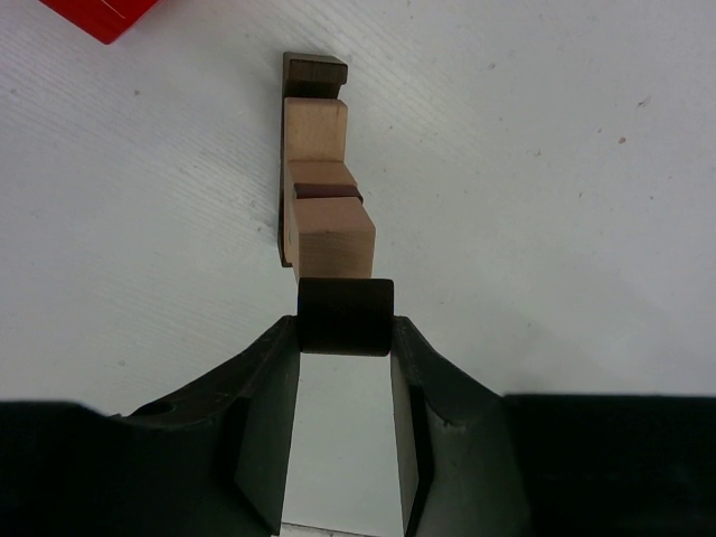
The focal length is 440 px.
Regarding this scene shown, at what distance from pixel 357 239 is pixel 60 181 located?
188 millimetres

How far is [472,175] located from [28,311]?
0.309m

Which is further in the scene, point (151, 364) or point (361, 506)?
point (361, 506)

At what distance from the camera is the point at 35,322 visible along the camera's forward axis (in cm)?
28.0

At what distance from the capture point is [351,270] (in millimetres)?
170

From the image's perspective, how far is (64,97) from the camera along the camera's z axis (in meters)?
0.220

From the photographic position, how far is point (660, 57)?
0.982 ft

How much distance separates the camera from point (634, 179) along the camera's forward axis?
354mm

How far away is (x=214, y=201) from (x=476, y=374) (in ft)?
1.012

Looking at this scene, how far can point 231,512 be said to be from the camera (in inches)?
2.99

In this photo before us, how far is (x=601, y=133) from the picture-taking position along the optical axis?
321 millimetres

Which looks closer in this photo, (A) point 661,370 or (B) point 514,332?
(B) point 514,332

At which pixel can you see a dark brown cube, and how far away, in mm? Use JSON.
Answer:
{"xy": [344, 313], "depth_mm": 143}

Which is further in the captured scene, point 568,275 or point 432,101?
point 568,275

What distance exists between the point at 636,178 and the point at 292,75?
29.3 centimetres

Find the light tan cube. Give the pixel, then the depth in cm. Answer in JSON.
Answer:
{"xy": [332, 248], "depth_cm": 16.4}

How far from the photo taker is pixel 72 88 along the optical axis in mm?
219

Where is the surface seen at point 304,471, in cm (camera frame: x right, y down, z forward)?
(-6.3, 20.7, 45.0)

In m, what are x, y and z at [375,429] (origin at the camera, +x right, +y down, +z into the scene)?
(0.010, 0.161, 0.447)
